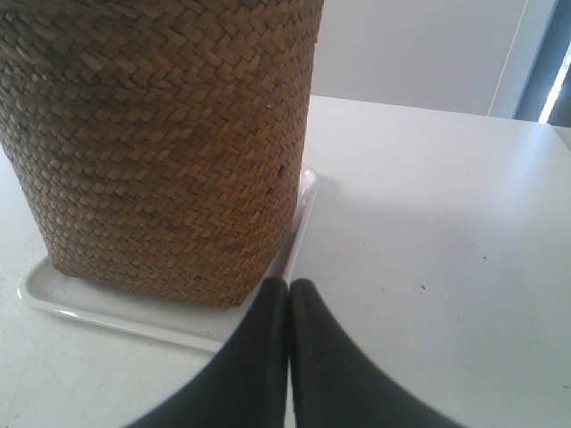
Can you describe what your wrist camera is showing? A large brown woven basket stands on a shallow white tray on a pale tabletop, with dark gripper fingers at the bottom of the view.
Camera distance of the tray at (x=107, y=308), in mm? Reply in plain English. I'd say 328 mm.
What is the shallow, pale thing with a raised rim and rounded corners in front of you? It is a white tray.
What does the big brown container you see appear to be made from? Woven straw or similar plant fibre.
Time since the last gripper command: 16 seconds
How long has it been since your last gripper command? It has been 16 seconds since my last gripper command.
